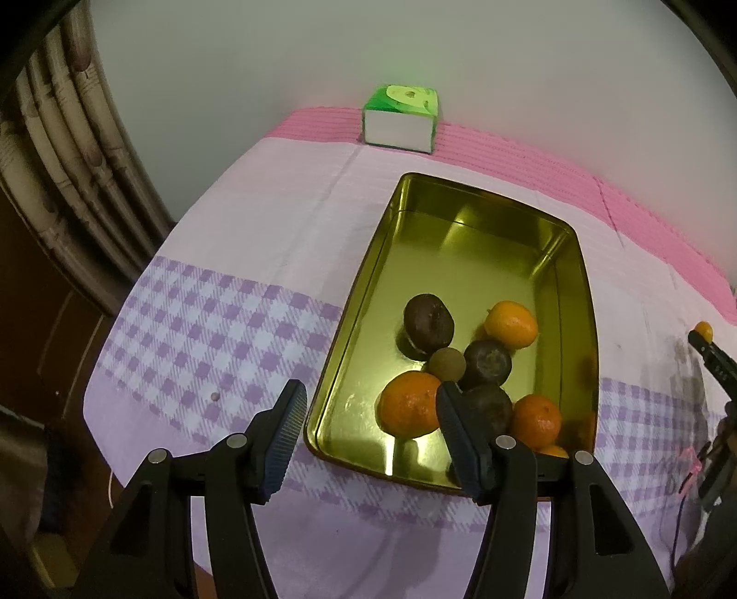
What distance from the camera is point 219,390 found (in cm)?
18.3

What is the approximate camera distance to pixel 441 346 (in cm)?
18.2

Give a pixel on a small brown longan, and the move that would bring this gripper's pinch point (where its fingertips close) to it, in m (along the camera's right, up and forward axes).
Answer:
(446, 364), offset (0.049, 0.002, 0.040)

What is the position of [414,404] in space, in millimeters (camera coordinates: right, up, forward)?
(26, -52, 151)

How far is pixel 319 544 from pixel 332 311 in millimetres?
170

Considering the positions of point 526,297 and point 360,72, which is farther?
point 360,72

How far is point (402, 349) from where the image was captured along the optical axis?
0.201 meters

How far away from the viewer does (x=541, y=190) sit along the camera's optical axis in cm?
31.1

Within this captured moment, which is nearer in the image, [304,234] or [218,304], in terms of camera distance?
[218,304]

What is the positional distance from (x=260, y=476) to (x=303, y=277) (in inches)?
7.17

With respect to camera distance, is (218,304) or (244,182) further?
(244,182)

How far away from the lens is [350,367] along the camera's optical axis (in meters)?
0.194

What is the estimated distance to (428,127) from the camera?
30.2 cm

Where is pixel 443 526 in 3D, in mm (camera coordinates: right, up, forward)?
(49, -140, 141)

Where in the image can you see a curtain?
(60, 152)

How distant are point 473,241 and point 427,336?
12.9cm

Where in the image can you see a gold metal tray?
[364, 295]

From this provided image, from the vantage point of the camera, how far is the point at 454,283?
23.0 cm

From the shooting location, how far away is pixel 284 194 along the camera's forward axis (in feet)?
0.935

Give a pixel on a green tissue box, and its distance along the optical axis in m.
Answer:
(400, 118), 0.297 m

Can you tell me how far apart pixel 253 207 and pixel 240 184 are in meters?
0.060
